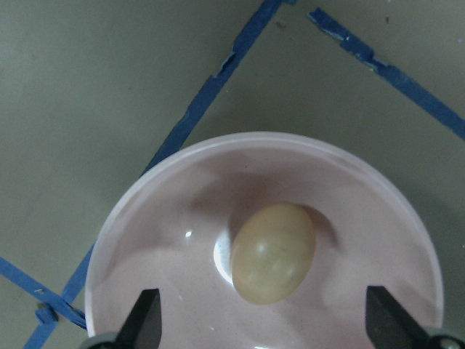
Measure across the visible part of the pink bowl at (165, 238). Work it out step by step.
True size ≈ 13.7 cm
Edge pixels: (97, 240), (429, 240)
Size in pixels = 429 − 97 = 332 px
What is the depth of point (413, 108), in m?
0.201
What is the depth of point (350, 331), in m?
0.180
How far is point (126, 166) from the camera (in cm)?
20.6
